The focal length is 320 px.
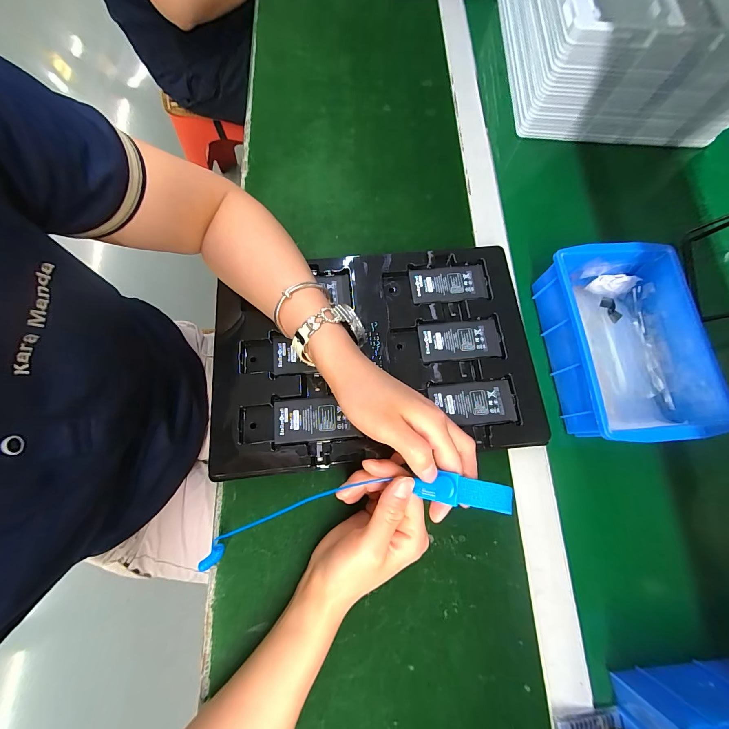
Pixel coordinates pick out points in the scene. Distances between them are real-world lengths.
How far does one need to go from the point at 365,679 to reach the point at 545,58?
27.75 inches

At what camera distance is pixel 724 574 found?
343 mm

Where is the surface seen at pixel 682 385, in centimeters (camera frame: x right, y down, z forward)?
(34.0, 2.3, 34.2)

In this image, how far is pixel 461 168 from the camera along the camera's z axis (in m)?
0.441

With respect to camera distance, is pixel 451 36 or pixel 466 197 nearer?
pixel 466 197

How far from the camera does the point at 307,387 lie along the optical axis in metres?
0.330

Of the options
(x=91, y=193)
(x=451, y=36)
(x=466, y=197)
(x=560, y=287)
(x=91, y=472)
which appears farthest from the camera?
(x=451, y=36)

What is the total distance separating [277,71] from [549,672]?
0.791 metres

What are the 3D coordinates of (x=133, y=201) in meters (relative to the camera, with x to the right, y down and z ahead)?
(-0.176, -0.124, 0.243)

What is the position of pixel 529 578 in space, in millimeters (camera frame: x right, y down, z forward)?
(157, 203, 303)

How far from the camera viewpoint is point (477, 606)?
0.299 metres

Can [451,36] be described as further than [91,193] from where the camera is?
Yes

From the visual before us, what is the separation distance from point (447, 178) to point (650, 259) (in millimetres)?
258

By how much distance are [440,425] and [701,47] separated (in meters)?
0.523

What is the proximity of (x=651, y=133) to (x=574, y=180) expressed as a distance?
11.3 cm

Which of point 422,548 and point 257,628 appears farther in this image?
point 257,628

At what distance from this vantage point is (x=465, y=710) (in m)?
0.277

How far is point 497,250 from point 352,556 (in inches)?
13.78

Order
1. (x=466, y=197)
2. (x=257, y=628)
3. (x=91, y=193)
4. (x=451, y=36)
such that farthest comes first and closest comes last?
(x=451, y=36)
(x=466, y=197)
(x=257, y=628)
(x=91, y=193)

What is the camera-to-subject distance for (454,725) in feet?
0.899

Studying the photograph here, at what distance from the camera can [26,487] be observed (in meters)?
0.204

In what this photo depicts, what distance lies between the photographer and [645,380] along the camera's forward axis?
34.6 cm

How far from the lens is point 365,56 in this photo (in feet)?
1.634
